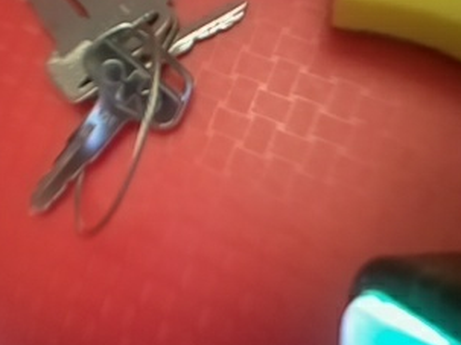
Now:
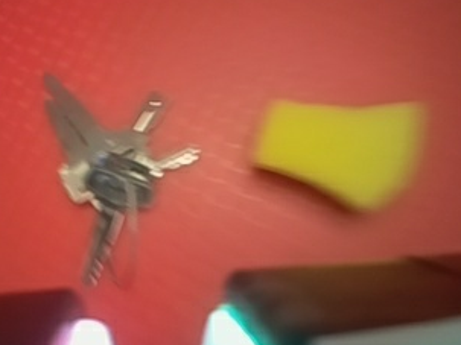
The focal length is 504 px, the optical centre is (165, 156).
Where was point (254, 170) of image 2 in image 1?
[332, 32]
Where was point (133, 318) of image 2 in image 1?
[159, 279]
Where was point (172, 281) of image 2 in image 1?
[217, 217]
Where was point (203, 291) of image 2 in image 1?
[263, 232]
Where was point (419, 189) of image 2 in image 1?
out of view
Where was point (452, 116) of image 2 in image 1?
out of view
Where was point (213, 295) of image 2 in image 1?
[284, 234]
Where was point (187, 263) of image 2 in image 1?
[239, 187]
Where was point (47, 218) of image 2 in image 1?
[21, 138]
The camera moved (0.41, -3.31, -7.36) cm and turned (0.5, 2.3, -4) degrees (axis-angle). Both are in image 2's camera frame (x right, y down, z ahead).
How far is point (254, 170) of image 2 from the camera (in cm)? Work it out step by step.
In image 1: (332, 32)
Lens distortion: small
Corrected for the turn = (332, 32) rotated by (-0.5, -2.3, 4) degrees = (317, 49)
Parallax in y = 49 − 170 = -121 px
Pixels from centre = 49 − 156 = -107 px
Depth = (focal length × move down − pixels from centre × move ahead) / parallax = (504 × (-3.31) − (-107) × (-7.36)) / (-121) = (-1668.24 − 787.52) / (-121) = -2455.76 / (-121) = 20.3 cm
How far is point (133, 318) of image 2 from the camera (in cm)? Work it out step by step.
In image 1: (159, 279)
Lens distortion: small
Corrected for the turn = (159, 279) rotated by (-0.5, -2.3, 4) degrees = (130, 282)
Parallax in y = 282 − 318 = -36 px
Pixels from centre = 282 − 156 = 126 px
Depth = (focal length × move down − pixels from centre × move ahead) / parallax = (504 × (-3.31) − 126 × (-7.36)) / (-36) = (-1668.24 − (-927.36)) / (-36) = -740.88 / (-36) = 20.6 cm
